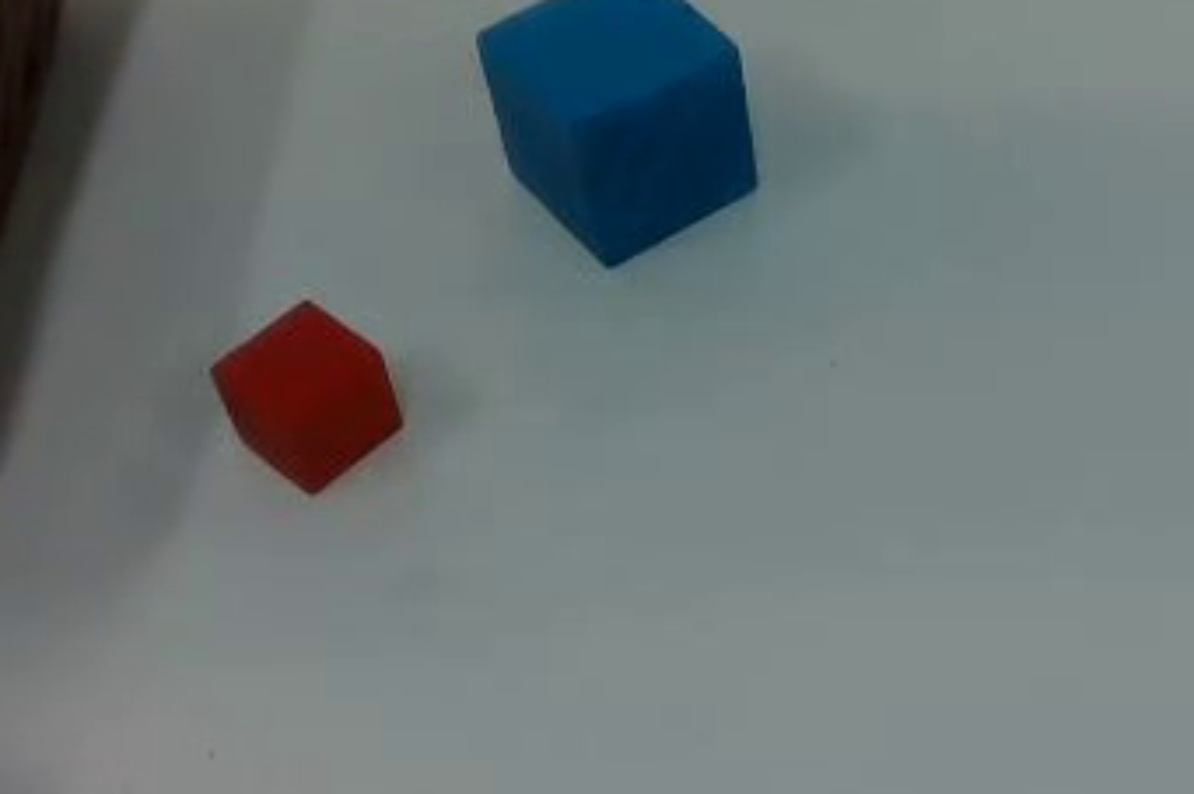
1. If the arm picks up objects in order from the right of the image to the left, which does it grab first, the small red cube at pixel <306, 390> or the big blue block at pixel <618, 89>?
the big blue block
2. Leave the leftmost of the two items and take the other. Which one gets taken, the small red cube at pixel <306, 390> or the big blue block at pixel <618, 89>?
the big blue block
